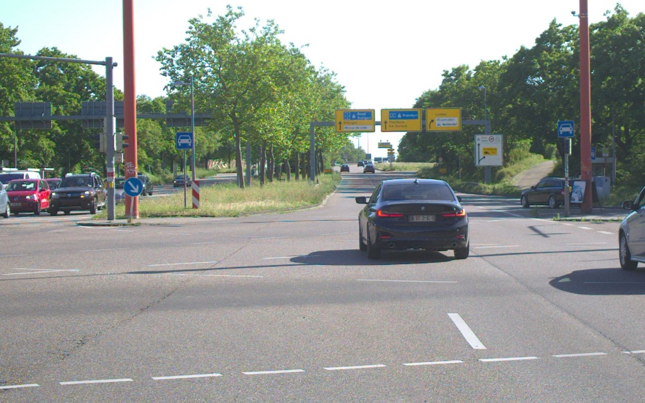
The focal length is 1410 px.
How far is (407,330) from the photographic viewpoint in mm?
13964

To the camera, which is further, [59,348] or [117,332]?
[117,332]

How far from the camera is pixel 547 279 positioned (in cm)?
2055

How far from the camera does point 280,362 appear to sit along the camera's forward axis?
38.8 feet

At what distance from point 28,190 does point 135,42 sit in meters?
11.8

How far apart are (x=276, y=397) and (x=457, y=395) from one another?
4.18 feet

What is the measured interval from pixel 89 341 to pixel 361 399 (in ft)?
13.5

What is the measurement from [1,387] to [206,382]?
153 cm

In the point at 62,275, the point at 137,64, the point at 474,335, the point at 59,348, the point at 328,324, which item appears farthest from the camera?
the point at 137,64

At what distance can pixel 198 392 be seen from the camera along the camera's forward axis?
1019 centimetres

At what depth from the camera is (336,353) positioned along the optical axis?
12330mm

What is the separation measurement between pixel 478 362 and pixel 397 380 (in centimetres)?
119

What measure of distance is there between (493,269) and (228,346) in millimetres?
10452

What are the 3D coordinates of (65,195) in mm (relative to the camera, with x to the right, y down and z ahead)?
(-9966, -254, 54792)

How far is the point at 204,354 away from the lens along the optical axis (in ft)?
40.1

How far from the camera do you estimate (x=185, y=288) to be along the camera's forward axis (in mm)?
18949

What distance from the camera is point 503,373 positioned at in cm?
1119

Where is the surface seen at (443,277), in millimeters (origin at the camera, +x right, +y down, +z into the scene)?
(1776, 1110, 20624)

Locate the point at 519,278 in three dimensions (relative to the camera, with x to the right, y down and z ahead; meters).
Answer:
(2.89, 1.13, 20.70)

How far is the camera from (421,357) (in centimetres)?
1208

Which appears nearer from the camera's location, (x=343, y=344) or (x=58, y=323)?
(x=343, y=344)

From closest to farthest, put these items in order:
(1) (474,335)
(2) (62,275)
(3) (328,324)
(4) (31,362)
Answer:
(4) (31,362)
(1) (474,335)
(3) (328,324)
(2) (62,275)

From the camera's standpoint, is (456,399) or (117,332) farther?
(117,332)
